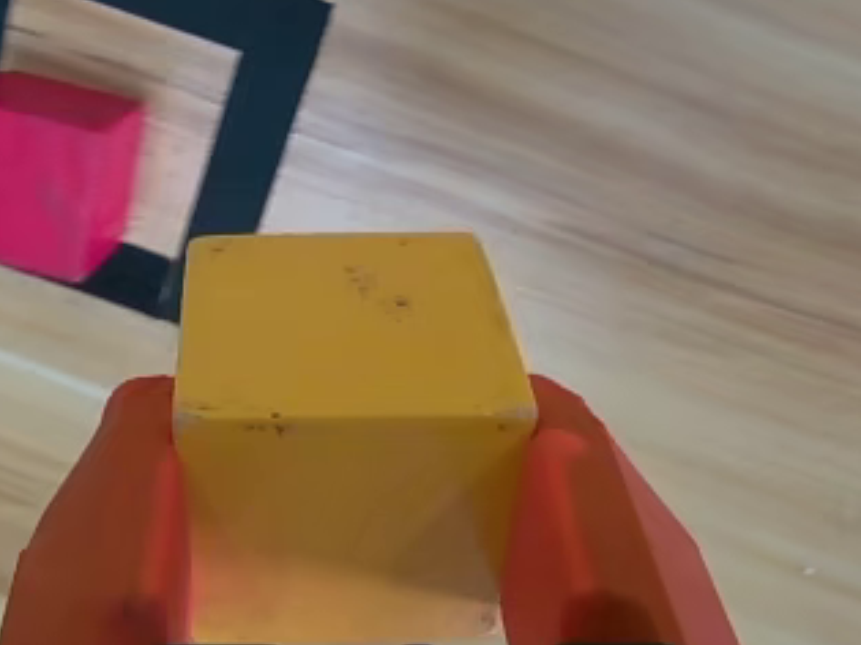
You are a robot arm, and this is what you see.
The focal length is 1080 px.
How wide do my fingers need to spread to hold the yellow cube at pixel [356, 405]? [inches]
1.6 inches.
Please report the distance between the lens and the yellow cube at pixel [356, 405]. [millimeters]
120 millimeters.
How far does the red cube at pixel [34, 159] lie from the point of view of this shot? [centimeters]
25.8 centimeters.
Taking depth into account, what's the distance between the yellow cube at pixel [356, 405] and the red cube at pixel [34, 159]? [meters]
0.163 meters.
